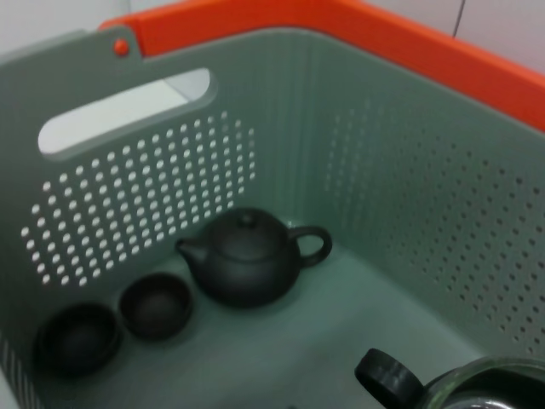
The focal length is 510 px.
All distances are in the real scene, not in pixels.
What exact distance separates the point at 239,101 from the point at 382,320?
0.604ft

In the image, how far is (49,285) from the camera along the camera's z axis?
0.331 metres

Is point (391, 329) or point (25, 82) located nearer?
point (25, 82)

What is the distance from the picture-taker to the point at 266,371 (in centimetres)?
33.7

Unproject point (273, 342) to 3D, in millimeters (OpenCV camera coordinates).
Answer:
(-3, 93, 353)

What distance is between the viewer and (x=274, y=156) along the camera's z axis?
39.5 centimetres

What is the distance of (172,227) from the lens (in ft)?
1.252

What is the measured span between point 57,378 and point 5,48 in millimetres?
421

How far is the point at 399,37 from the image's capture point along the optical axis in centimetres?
29.4

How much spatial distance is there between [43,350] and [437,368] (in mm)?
252

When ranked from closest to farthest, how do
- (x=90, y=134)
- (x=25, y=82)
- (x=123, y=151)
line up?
1. (x=25, y=82)
2. (x=123, y=151)
3. (x=90, y=134)

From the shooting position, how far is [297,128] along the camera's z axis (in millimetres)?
377

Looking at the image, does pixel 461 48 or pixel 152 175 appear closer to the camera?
pixel 461 48

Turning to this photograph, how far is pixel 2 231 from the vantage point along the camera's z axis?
286 mm

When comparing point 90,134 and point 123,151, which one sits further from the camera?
point 90,134

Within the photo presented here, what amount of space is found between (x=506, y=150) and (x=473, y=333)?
0.140 metres

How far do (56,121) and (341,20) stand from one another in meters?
0.353

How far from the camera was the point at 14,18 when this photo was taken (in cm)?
57.0

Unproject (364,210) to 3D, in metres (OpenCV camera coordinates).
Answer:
(0.063, 0.004, 0.379)

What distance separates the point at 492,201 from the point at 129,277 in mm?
251

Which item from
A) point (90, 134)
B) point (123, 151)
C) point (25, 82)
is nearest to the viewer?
point (25, 82)

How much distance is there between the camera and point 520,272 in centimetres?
30.4

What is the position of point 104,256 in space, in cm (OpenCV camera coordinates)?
(-11.8, 3.4, 35.2)
